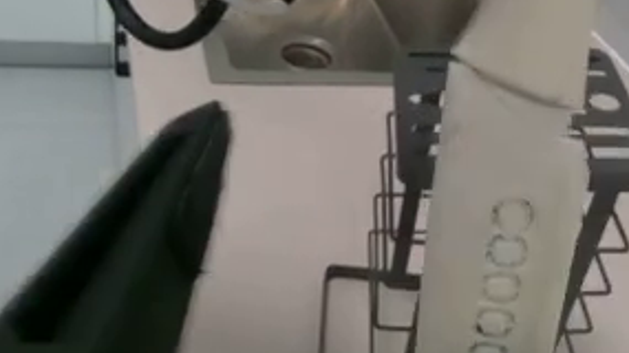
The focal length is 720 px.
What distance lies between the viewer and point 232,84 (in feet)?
2.212

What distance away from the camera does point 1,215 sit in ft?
5.114

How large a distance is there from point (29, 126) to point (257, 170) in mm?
1309

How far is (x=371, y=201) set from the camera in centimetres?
57.5

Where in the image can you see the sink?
(314, 54)

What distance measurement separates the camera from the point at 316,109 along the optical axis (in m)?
0.660

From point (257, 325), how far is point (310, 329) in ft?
0.110

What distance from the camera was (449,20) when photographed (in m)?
0.975

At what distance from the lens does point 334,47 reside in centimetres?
104.8

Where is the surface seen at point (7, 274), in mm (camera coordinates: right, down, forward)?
(-558, 179, 1448)

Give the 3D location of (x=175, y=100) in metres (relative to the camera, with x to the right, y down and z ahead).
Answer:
(-0.118, -0.067, 0.650)

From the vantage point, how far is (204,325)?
1.535 feet

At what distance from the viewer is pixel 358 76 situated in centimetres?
72.0

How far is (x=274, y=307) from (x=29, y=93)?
153.4cm

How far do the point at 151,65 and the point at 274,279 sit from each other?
0.280 m
